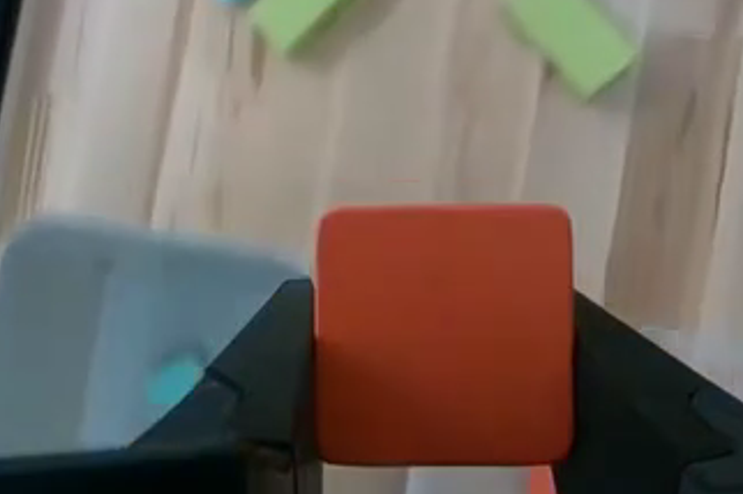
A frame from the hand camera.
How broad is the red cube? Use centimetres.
3.0 centimetres
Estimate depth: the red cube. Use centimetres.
8.7 centimetres
